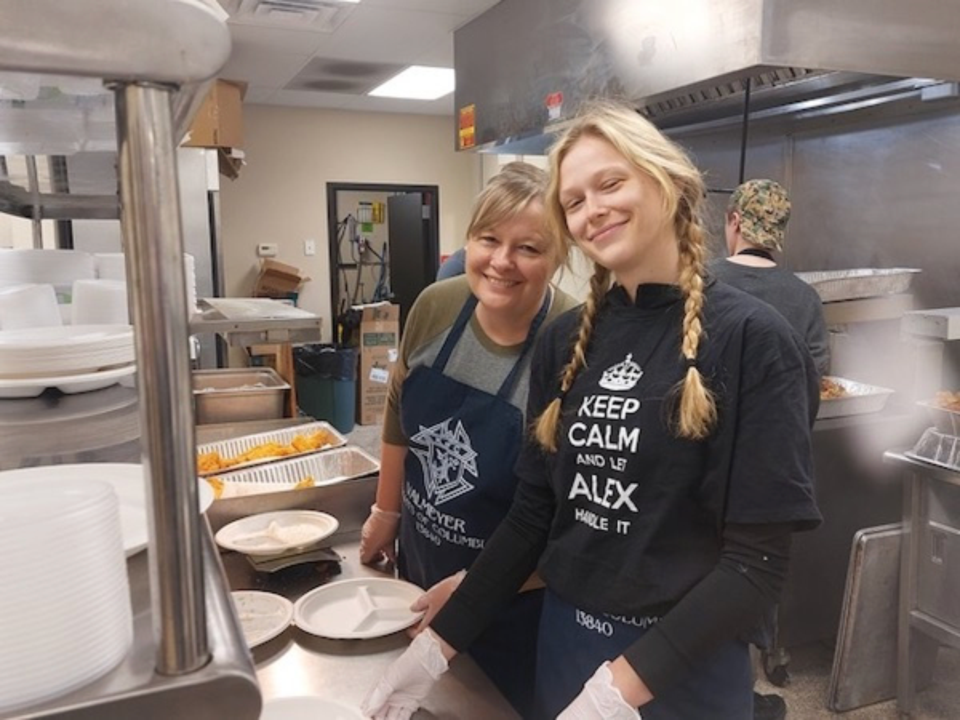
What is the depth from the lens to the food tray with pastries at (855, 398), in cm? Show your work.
Edge pixels: (822, 381), (893, 392)
Physical size parallel to the image plane ≈ 24.7 cm
Apparent size = √((893 − 822)² + (392 − 381)²) = 72 px
Focal length ≈ 780 px
Depth = focal length × physical size / apparent size = 780 × 24.7 / 72 = 267.6 cm
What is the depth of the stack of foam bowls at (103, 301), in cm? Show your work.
Edge pixels: (71, 302), (127, 302)
Physical size parallel to the image plane ≈ 10.9 cm
Apparent size = 127 − 71 = 56 px
Depth = focal length × physical size / apparent size = 780 × 10.9 / 56 = 151.8 cm
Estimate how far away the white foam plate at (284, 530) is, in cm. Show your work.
Edge pixels: (215, 540), (339, 524)
Physical size parallel to the image plane ≈ 26.4 cm
Apparent size = √((339 − 215)² + (540 − 524)²) = 125 px
Depth = focal length × physical size / apparent size = 780 × 26.4 / 125 = 164.7 cm
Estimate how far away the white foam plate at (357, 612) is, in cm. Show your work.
Edge pixels: (293, 613), (420, 613)
Physical size parallel to the image plane ≈ 22.6 cm
Apparent size = 420 − 293 = 127 px
Depth = focal length × physical size / apparent size = 780 × 22.6 / 127 = 138.8 cm
